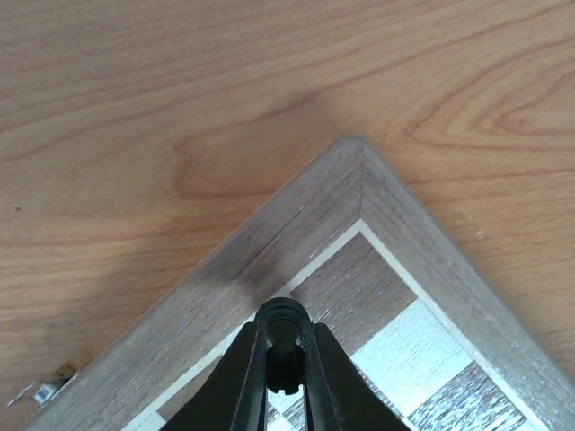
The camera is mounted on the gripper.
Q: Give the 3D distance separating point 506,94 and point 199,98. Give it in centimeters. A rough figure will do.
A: ~12 centimetres
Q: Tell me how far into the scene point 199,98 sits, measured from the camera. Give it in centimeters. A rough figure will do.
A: Roughly 13 centimetres from the viewpoint.
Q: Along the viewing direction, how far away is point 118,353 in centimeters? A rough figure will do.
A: About 12 centimetres.
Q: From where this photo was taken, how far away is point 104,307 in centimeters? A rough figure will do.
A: Somewhere near 14 centimetres.
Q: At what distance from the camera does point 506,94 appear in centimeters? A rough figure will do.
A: Roughly 13 centimetres from the viewpoint.
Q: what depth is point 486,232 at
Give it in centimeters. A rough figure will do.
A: Maybe 14 centimetres.
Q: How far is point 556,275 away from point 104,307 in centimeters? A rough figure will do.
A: Best guess: 18 centimetres.
